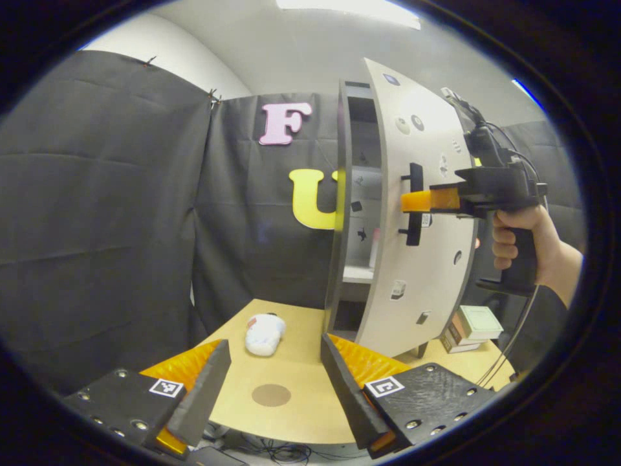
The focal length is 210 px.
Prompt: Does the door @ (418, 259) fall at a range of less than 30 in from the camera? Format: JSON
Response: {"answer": true}

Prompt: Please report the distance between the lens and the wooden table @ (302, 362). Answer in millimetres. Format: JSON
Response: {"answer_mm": 542}

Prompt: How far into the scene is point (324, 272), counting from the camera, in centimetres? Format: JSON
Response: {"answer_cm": 96.9}

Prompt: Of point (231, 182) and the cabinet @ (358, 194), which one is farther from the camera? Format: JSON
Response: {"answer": "point (231, 182)"}

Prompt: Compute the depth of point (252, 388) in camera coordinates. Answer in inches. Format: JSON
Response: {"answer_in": 15.4}

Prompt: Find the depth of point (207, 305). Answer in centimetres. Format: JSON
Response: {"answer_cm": 97.2}

